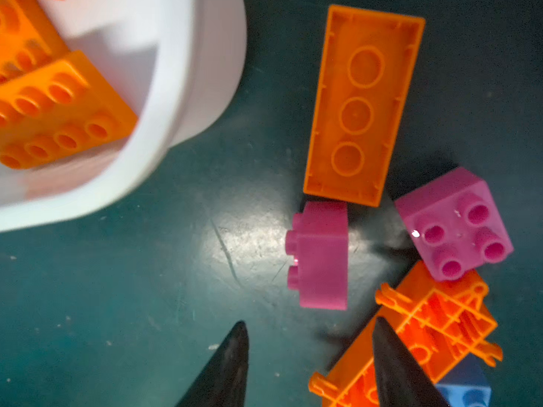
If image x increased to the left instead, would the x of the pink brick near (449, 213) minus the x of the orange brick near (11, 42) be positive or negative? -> negative
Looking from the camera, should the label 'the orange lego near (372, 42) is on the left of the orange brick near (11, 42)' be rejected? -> yes
